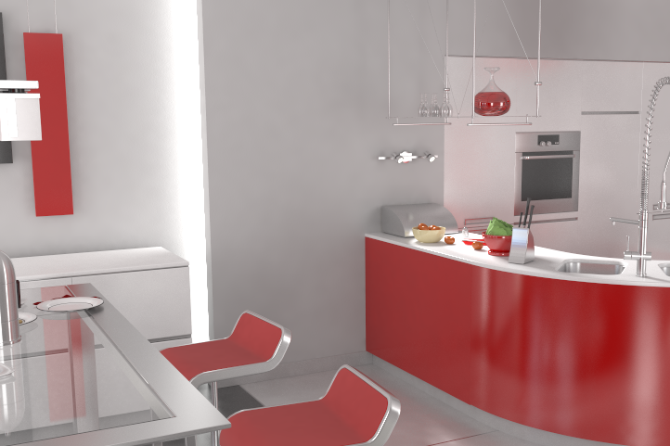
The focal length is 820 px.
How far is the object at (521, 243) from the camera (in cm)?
425.7
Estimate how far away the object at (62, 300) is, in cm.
290.4
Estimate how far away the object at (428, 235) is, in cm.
498.4
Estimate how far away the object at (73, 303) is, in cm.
278.0
